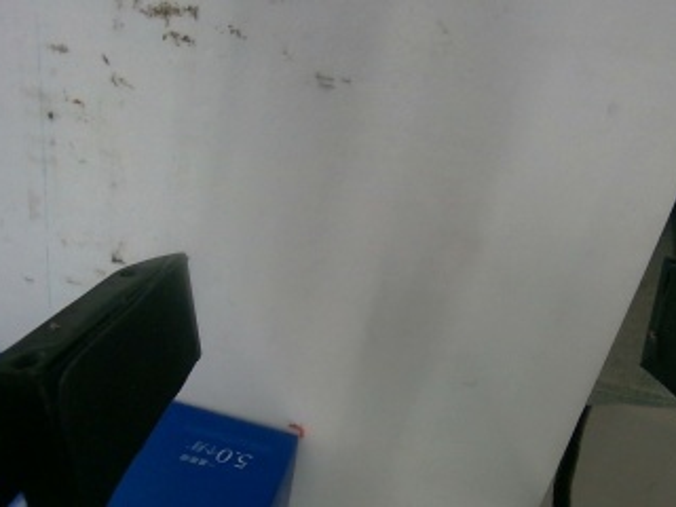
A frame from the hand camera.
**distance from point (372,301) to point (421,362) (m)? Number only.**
0.042

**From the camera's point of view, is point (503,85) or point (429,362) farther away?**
point (429,362)

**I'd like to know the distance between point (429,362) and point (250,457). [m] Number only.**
0.108

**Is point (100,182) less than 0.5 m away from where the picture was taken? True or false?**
true

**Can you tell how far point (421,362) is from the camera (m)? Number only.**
0.238

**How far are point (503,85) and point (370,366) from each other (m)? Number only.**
0.152

